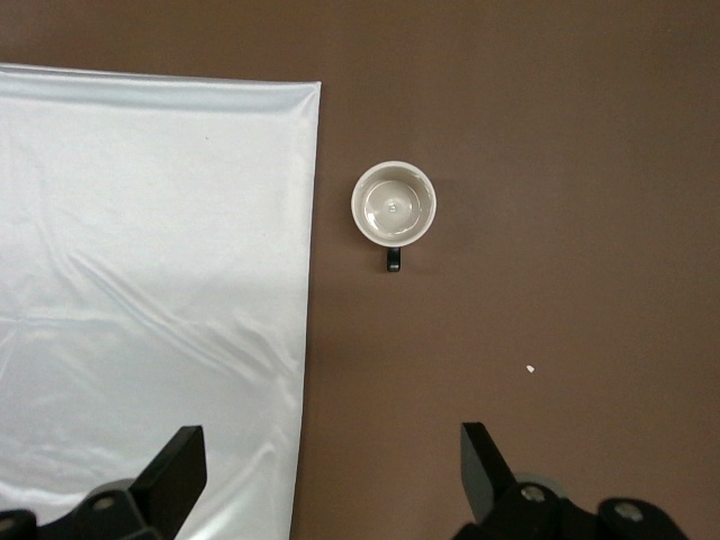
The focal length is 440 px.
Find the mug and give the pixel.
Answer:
[393,204]

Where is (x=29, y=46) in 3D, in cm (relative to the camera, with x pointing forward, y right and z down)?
(58.5, -45.1, -30.5)

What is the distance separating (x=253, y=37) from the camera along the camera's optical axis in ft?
1.895

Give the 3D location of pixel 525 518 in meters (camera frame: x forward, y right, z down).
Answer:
(0.095, 0.036, 0.054)

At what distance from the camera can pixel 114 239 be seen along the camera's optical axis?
0.590m

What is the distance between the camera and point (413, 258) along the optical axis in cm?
58.6

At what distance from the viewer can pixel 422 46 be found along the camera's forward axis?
22.32 inches

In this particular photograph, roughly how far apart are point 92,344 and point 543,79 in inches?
27.59

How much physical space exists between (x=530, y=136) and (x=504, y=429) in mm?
394

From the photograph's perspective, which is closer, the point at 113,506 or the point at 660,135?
the point at 113,506

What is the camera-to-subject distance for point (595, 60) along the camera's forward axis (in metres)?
0.557

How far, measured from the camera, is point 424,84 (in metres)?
0.571

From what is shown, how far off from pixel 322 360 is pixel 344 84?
0.374 metres

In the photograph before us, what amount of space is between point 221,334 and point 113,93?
341 mm

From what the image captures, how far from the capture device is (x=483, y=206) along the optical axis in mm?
576

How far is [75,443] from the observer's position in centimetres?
60.5
